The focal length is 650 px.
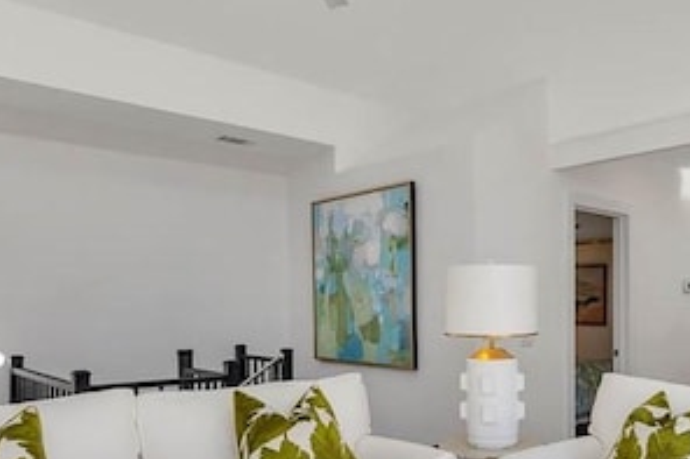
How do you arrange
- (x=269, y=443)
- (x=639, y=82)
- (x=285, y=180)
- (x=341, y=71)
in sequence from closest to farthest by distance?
(x=269, y=443), (x=639, y=82), (x=341, y=71), (x=285, y=180)

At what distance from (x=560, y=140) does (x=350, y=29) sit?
143 cm

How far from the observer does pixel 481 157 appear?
3994mm

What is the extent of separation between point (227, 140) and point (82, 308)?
1525 mm

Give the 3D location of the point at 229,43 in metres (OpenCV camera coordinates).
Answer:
(-0.63, -1.11, 4.51)

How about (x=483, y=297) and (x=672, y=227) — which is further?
(x=672, y=227)

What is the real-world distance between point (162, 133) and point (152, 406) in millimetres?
2857

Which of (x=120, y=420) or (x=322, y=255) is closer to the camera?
(x=120, y=420)

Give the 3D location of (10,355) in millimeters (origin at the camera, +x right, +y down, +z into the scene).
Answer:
(-2056, 855, 4733)

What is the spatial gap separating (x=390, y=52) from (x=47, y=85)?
1.91m

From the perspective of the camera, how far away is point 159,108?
14.6 ft

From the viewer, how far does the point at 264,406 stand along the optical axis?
8.84 feet

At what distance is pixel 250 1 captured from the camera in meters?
4.01

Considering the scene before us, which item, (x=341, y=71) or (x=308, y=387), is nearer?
(x=308, y=387)

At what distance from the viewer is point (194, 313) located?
17.7ft

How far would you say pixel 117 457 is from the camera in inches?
96.0

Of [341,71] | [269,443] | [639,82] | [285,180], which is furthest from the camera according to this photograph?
[285,180]

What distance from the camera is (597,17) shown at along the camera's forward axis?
3569 millimetres

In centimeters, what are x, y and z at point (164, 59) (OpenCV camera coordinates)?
(-101, -99, 453)

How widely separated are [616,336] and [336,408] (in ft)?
8.39

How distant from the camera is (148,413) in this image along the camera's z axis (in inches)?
102

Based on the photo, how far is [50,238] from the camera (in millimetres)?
4955

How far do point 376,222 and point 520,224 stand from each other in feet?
3.62
